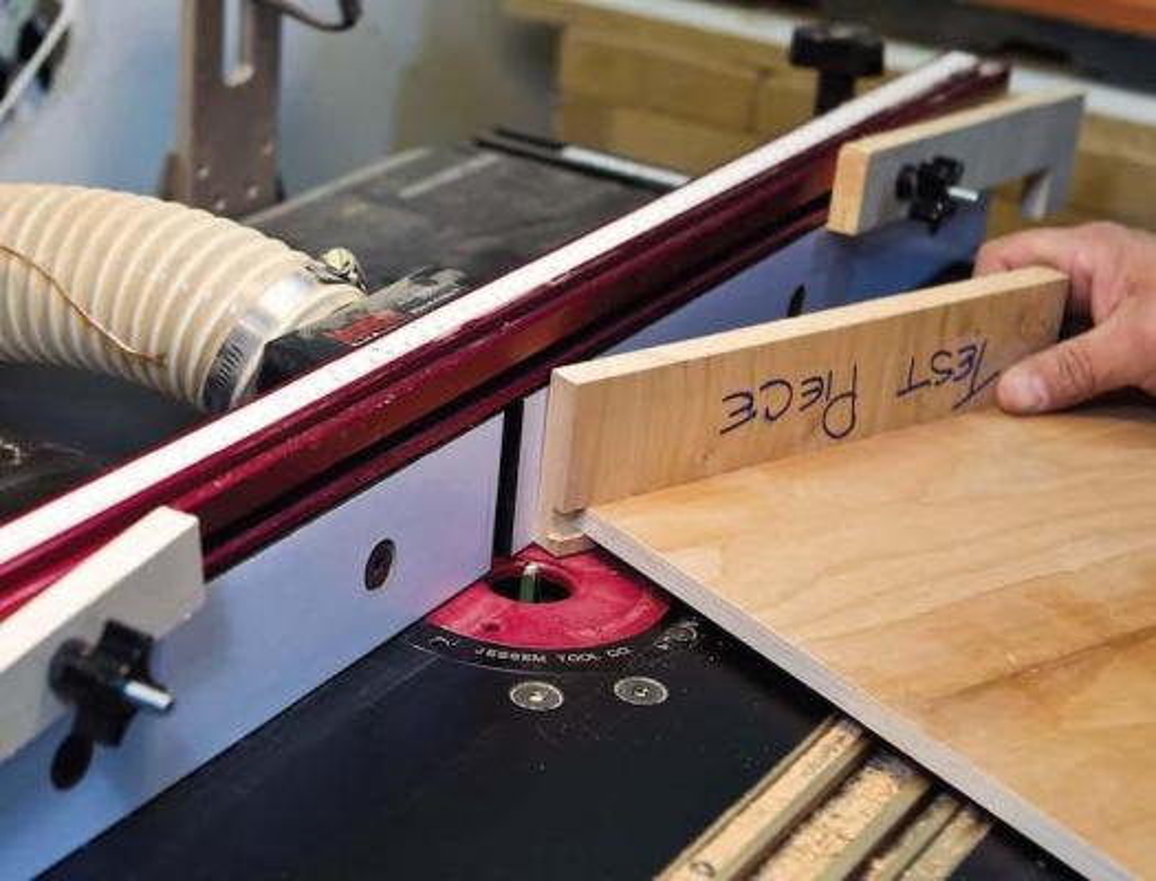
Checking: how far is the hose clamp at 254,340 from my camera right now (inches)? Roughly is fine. Roughly 38 in
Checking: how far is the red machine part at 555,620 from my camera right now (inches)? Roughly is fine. Roughly 39 in
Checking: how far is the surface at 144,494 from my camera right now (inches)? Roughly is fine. Roughly 33 in
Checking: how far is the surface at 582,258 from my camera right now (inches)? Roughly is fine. Roughly 40 in
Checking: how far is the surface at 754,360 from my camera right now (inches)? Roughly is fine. Roughly 40 in
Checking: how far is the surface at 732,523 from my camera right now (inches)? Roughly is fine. Roughly 39 in
